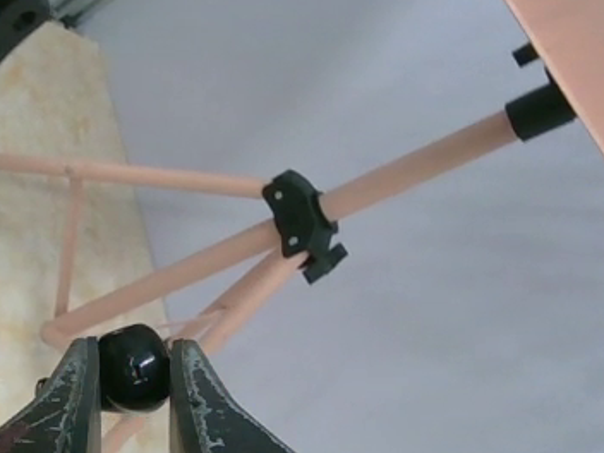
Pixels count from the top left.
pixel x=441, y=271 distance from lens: 66.9 centimetres.
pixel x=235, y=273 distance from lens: 74.1 centimetres.
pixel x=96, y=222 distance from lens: 73.6 centimetres.
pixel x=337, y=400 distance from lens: 69.6 centimetres.
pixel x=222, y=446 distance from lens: 9.0 centimetres.
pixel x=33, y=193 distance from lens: 66.8 centimetres.
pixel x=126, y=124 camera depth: 84.1 centimetres.
